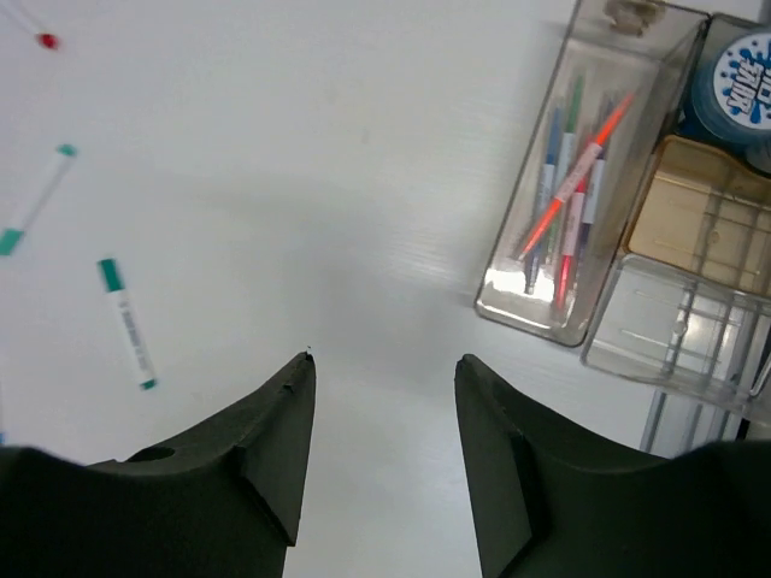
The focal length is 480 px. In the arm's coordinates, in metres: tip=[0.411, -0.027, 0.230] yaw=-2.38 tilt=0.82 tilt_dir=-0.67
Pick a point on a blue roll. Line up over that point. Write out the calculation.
Blue roll: at (736, 72)
Where the gripper would land: (433, 308)
Offset right in the image ≈ 0.188 m
Offset up in the image ≈ 0.148 m
Image right, in the arm's axes = (cos(yaw), sin(yaw)) = (cos(-2.38), sin(-2.38)) = (-0.724, -0.690)
Image up, in the arm's axes = (-sin(yaw), cos(yaw)) = (0.690, -0.724)
Move = offset right × image right + offset up × image up = 0.188 × (-0.724, -0.690) + 0.148 × (0.690, -0.724) = (-0.034, -0.237) m
Goal = tip + move = (0.411, -0.027) + (-0.034, -0.237) = (0.377, -0.264) m
Length of the move = √((-0.034)² + (-0.237)²) = 0.239 m
Lined up before moving (within 0.02 m)? 0.239 ≥ 0.02, so no
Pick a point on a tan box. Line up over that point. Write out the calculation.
Tan box: at (705, 211)
Where the gripper would land: (433, 308)
Offset right in the image ≈ 0.210 m
Offset up in the image ≈ 0.075 m
Image right, in the arm's axes = (cos(yaw), sin(yaw)) = (cos(-2.38), sin(-2.38)) = (-0.724, -0.690)
Image up, in the arm's axes = (-sin(yaw), cos(yaw)) = (0.690, -0.724)
Move = offset right × image right + offset up × image up = 0.210 × (-0.724, -0.690) + 0.075 × (0.690, -0.724) = (-0.100, -0.199) m
Goal = tip + move = (0.411, -0.027) + (-0.100, -0.199) = (0.311, -0.226) m
Length of the move = √((-0.100)² + (-0.199)²) = 0.223 m
Lined up before moving (within 0.02 m)? 0.223 ≥ 0.02, so no
